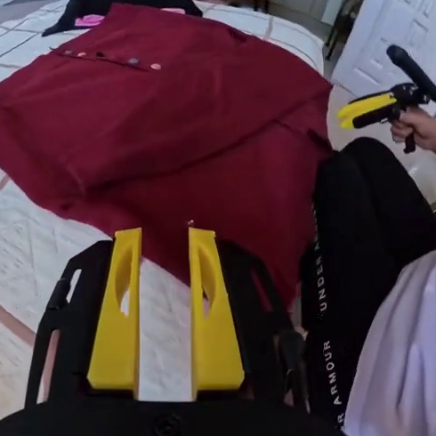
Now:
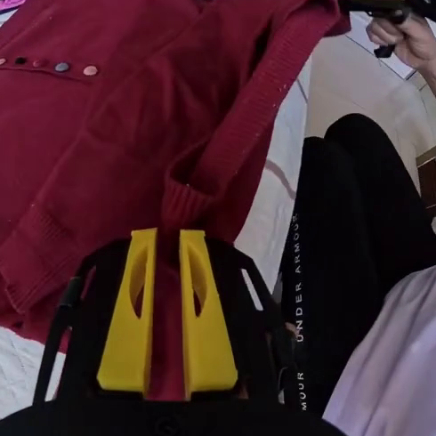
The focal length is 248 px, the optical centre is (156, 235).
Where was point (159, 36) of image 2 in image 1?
[206, 53]
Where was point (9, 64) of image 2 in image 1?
[89, 56]
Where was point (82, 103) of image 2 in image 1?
[148, 83]
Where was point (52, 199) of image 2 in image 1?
[122, 125]
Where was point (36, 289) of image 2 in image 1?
[100, 172]
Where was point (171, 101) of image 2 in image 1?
[215, 86]
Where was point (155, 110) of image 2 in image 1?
[203, 89]
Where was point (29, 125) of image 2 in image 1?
[105, 89]
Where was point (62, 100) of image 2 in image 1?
[133, 79]
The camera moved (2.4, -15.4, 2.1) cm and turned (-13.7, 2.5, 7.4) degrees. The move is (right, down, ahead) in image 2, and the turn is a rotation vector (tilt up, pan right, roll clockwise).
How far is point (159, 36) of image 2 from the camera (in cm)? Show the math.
In image 1: (206, 53)
Lens distortion: too large to triangulate
Estimated depth ≈ 27.1 cm
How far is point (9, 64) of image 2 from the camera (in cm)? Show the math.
In image 1: (89, 56)
Lens distortion: too large to triangulate
Estimated depth ≈ 27.8 cm
